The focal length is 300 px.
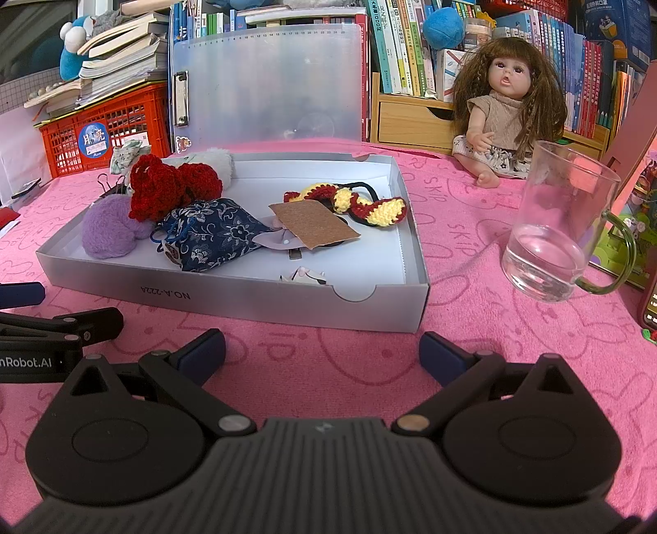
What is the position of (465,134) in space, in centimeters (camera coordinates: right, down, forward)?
(21.9, -19.6, 40.9)

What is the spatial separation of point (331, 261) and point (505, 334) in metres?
0.13

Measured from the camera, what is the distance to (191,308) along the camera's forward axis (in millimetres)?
172

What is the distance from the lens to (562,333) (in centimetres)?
15.5

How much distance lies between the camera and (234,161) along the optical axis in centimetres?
34.8

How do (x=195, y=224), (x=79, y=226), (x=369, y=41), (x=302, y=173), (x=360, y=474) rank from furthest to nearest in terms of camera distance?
(x=369, y=41) → (x=302, y=173) → (x=79, y=226) → (x=195, y=224) → (x=360, y=474)

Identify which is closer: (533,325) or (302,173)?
(533,325)

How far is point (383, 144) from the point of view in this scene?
47.5 cm

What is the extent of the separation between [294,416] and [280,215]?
14.6 cm

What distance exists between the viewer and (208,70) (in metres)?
0.41

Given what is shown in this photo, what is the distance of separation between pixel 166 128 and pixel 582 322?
2.135ft

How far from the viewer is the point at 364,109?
44.6cm

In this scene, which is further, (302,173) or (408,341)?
(302,173)

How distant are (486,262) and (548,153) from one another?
100 millimetres

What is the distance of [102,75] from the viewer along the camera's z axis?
386mm

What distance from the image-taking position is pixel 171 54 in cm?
40.3

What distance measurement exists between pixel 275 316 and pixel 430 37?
0.51 m

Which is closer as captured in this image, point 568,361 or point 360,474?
point 360,474

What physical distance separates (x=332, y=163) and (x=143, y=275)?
0.800 feet

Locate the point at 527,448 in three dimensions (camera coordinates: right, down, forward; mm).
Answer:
(39, 36, 41)

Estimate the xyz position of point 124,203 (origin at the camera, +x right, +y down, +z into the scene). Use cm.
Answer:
(-18.2, -5.3, 23.3)

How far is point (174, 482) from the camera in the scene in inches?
1.44

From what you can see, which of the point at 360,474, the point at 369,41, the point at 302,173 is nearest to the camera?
the point at 360,474
